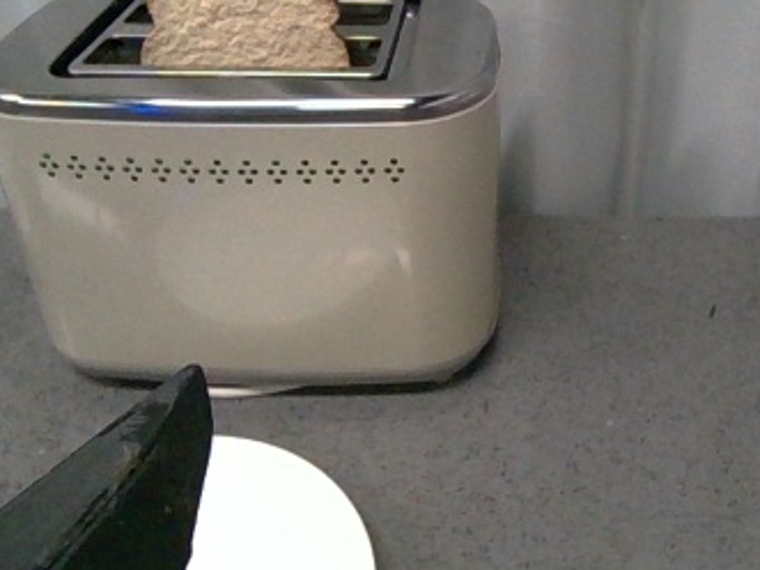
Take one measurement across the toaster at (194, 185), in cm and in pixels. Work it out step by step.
Actual size ≈ 23.7 cm
Opposite edges: (2, 184), (495, 189)
Apparent size = sqrt((495 - 2)^2 + (189 - 184)^2) = 493 px
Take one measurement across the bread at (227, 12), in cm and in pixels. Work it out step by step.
Actual size ≈ 9.0 cm
Opposite edges: (151, 14), (337, 10)
Apparent size = sqrt((337 - 151)^2 + (14 - 10)^2) = 186 px
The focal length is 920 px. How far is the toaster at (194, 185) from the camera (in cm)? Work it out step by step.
Depth = focal length * actual size / apparent size = 920 * 23.7 / 493 = 44.2 cm
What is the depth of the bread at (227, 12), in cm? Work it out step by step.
Depth = focal length * actual size / apparent size = 920 * 9.0 / 186 = 44.5 cm
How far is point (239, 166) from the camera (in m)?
0.417
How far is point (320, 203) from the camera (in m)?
0.427
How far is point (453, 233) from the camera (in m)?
0.451
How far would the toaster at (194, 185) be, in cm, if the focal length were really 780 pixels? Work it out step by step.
Depth = focal length * actual size / apparent size = 780 * 23.7 / 493 = 37.5 cm
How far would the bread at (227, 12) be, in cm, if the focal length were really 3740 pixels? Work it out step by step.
Depth = focal length * actual size / apparent size = 3740 * 9.0 / 186 = 181.0 cm
